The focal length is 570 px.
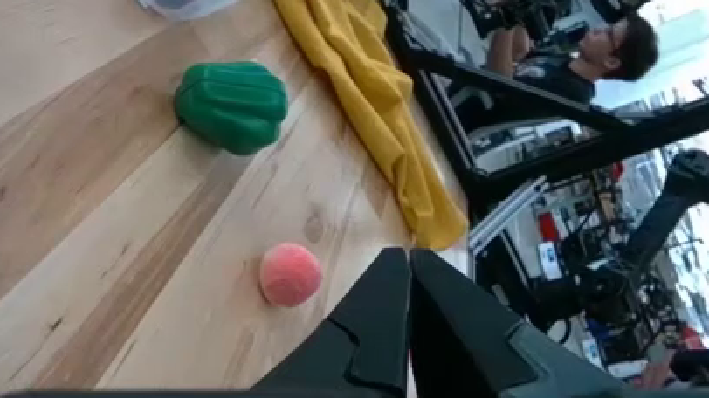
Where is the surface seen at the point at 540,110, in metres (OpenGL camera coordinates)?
(0.252, 0.119, -0.755)

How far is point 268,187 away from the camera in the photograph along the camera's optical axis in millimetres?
348

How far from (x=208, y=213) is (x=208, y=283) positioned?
0.04m

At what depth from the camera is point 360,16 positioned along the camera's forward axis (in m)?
0.60

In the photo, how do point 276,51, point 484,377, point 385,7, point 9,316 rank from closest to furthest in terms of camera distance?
point 484,377, point 9,316, point 276,51, point 385,7

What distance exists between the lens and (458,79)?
2.483 ft

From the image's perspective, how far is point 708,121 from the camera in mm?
685

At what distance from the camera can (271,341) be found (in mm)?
303

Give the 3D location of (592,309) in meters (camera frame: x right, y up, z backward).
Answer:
(0.368, -0.170, -0.866)

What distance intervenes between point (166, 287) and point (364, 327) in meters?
0.19

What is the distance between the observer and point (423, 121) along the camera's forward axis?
0.77 m

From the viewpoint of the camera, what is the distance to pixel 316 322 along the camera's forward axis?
1.145 ft

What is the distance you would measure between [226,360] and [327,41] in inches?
12.03

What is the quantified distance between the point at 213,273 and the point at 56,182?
0.294 feet

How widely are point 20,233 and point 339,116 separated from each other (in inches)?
12.86

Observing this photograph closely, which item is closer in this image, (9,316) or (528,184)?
(9,316)

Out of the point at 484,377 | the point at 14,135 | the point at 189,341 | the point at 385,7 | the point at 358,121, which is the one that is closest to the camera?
the point at 484,377

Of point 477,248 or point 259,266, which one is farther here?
point 477,248

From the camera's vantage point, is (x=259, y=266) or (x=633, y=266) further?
(x=633, y=266)

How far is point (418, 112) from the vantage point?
29.56 inches

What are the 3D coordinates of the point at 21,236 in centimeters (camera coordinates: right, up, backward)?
(-11.3, -1.3, -19.4)

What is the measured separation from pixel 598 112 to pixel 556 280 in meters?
0.33

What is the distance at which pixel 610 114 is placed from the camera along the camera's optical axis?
73.1 cm
